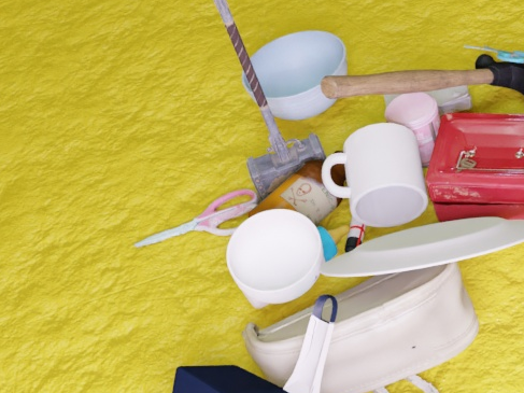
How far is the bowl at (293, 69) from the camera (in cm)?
138.4
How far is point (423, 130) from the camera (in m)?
1.22
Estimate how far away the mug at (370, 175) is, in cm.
117.2
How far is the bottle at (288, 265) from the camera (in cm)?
115.1
